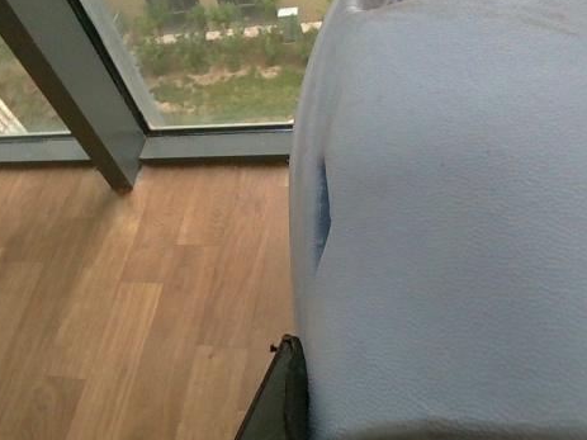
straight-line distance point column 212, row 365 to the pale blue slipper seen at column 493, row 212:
0.89 m
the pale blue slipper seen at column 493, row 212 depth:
0.07 m
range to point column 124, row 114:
1.15 m
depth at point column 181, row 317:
0.97 m
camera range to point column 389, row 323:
0.07 m
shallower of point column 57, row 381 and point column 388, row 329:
point column 388, row 329
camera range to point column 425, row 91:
0.09 m
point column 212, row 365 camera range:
0.90 m
